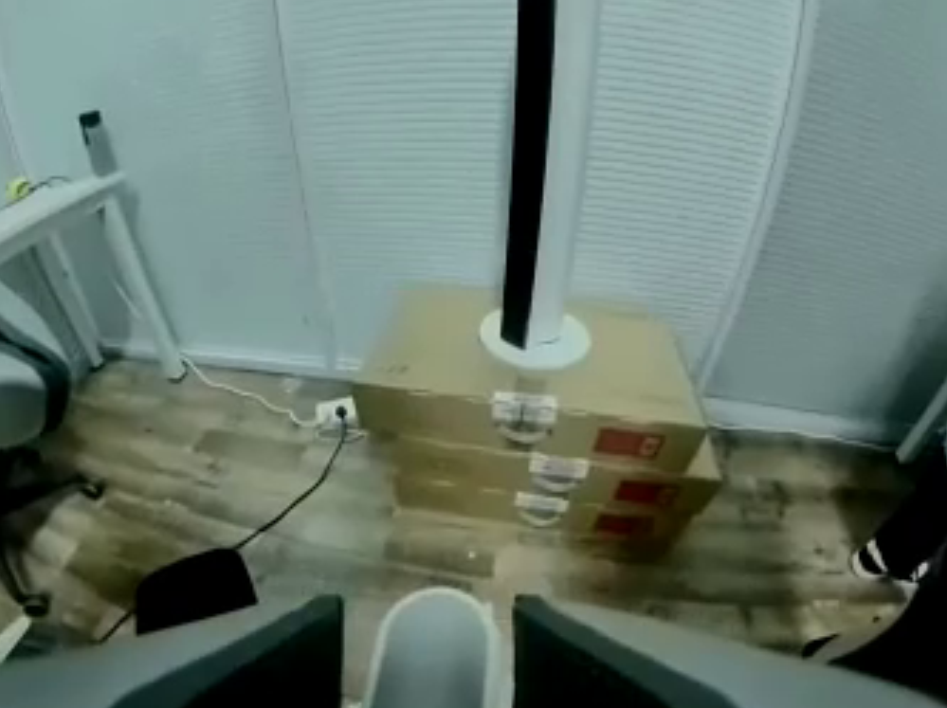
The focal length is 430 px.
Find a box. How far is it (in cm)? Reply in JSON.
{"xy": [430, 379], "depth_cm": 85.6}
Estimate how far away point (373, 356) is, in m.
0.92
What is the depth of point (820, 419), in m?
1.17
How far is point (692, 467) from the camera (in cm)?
80.1
